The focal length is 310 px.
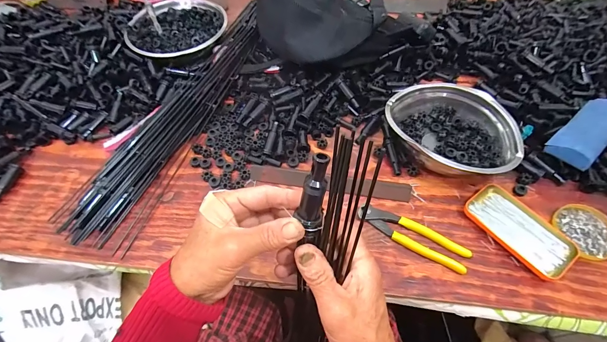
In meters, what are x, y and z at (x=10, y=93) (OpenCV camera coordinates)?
(-0.593, -0.156, 0.618)

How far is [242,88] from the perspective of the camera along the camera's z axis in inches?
25.73

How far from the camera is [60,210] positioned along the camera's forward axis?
505mm

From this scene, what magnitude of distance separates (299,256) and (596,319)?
432 millimetres

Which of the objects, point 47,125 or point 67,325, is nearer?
point 47,125

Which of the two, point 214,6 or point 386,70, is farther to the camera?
point 214,6

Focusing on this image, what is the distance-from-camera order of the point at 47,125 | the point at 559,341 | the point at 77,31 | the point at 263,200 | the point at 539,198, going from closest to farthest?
the point at 263,200, the point at 539,198, the point at 47,125, the point at 77,31, the point at 559,341

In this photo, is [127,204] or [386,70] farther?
[386,70]

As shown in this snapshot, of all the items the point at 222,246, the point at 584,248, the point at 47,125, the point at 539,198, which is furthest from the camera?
the point at 47,125

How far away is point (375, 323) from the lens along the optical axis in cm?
24.5

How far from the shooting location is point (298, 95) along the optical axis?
0.621 metres

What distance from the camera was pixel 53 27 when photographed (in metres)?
0.721

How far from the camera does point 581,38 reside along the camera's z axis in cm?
65.7

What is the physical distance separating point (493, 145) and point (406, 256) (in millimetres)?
257

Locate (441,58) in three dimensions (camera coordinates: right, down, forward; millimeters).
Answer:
(295, -241, 671)

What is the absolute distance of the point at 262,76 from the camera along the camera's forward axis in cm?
67.7

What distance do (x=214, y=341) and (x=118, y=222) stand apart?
0.256 metres

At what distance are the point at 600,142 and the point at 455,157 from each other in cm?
20.6

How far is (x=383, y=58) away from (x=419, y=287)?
0.465 metres

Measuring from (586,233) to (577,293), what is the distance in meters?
0.099

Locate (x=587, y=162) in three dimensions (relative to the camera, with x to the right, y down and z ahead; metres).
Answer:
(0.430, -0.013, 0.480)

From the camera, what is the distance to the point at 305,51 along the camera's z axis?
1.958ft

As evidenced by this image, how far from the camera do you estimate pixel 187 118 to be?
0.587 m
